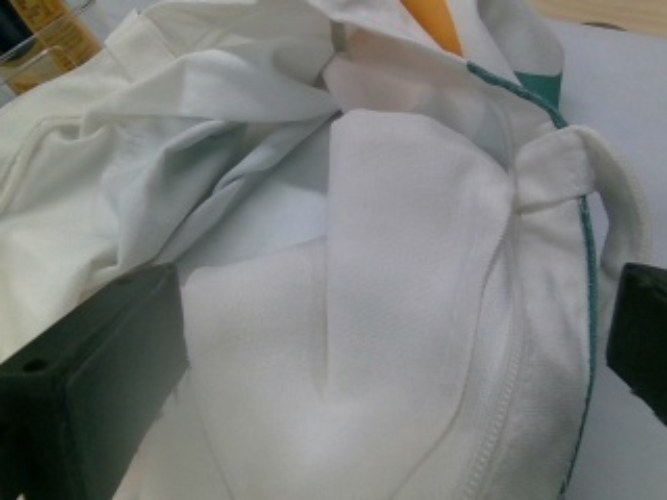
Query: Say how much deeper the surface at (415, 296) sits than the surface at (155, 407). Measure in inches.
Result: About 2.4 inches.
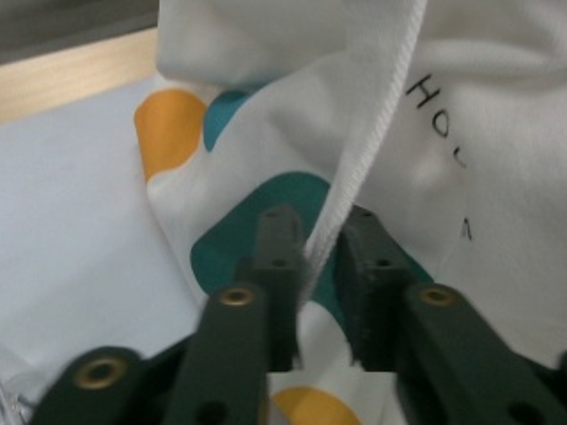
Query: Say how much deeper the surface at (52, 46) sits than the surface at (357, 255). Measure in inches.
Result: About 52.1 inches.
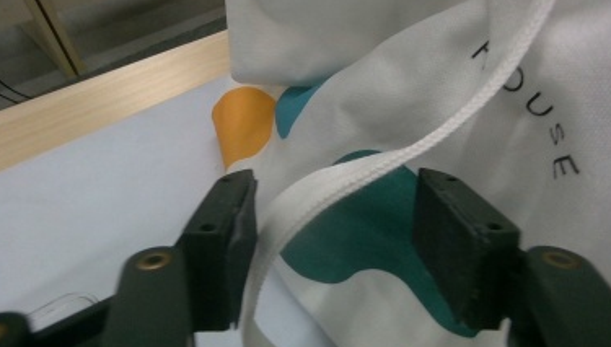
Query: Say how much deeper the surface at (131, 224) sits than the surface at (434, 219). Measure in inches.
Result: About 5.9 inches.
